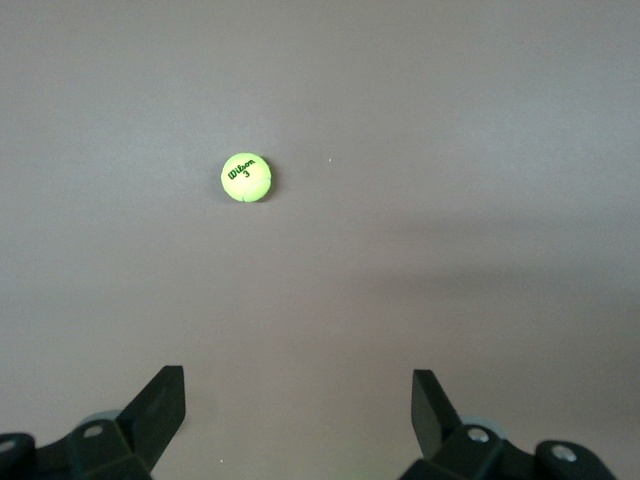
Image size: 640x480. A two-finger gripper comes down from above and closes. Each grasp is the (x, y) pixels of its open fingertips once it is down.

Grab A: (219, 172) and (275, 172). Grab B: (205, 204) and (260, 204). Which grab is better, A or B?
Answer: A

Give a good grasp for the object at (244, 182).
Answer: [[246, 208], [249, 147]]

